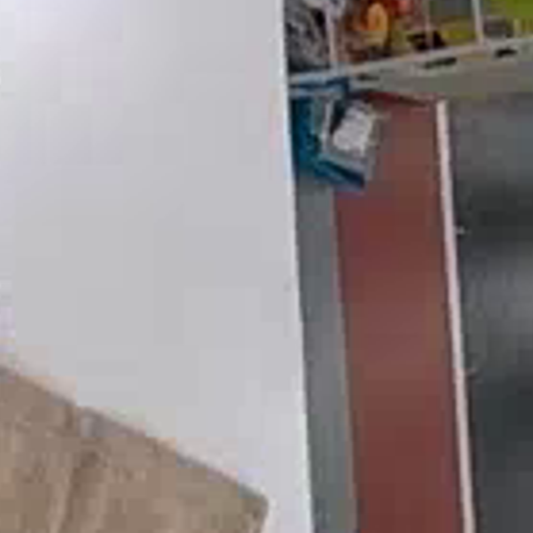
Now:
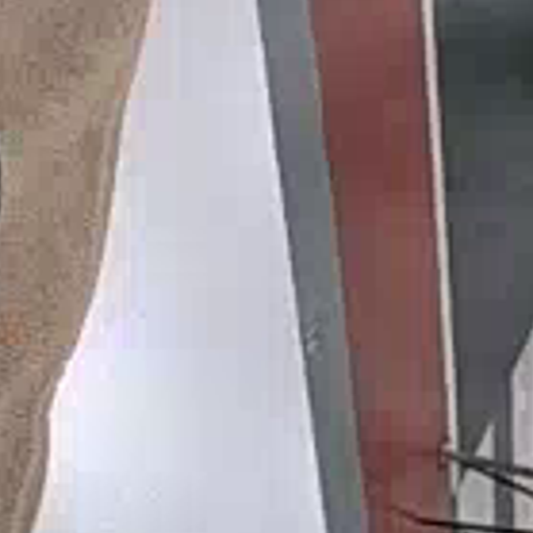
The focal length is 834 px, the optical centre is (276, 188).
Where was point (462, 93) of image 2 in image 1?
[495, 462]
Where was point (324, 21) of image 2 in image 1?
[360, 393]
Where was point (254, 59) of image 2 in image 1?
out of view
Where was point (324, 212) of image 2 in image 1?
out of view
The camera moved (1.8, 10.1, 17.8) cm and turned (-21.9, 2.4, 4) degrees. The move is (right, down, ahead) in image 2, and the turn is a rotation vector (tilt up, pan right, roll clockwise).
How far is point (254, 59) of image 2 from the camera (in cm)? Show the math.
In image 1: out of view, so can't triangulate
Estimated depth ≈ 37.9 cm
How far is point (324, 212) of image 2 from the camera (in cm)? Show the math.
In image 1: out of view, so can't triangulate
Estimated depth ≈ 245.8 cm
